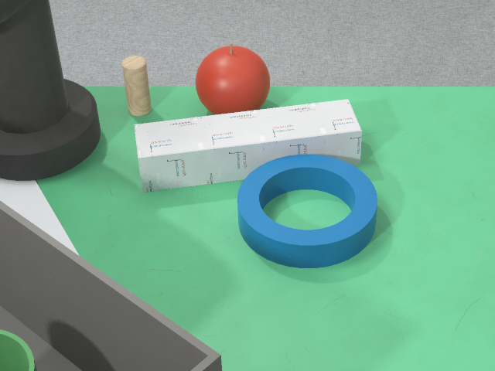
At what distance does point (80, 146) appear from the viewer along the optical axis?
81.2cm

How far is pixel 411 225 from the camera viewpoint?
752mm

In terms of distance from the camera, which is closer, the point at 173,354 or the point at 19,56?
the point at 173,354

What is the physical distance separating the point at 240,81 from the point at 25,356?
349 millimetres

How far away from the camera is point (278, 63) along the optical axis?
226.5 centimetres

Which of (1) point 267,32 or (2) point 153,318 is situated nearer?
(2) point 153,318

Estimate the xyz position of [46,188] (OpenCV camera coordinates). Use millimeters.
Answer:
(-171, 3, 802)

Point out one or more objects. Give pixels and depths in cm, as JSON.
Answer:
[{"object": "cylinder", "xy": [137, 85], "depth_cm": 85.5}, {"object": "box", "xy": [242, 143], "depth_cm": 77.9}]

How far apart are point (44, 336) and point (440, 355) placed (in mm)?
276

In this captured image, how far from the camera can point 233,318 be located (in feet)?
2.240

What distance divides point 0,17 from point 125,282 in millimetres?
222

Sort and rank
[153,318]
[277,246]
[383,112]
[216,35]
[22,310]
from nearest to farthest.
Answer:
[153,318] < [22,310] < [277,246] < [383,112] < [216,35]

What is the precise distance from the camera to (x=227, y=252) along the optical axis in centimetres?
73.5

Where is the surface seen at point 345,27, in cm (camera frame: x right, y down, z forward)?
(24.7, -39.9, 238.4)

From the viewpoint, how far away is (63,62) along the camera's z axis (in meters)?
2.299

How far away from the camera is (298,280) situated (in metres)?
0.710

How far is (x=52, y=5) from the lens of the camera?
251.9 centimetres

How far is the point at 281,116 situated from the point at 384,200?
11.4cm
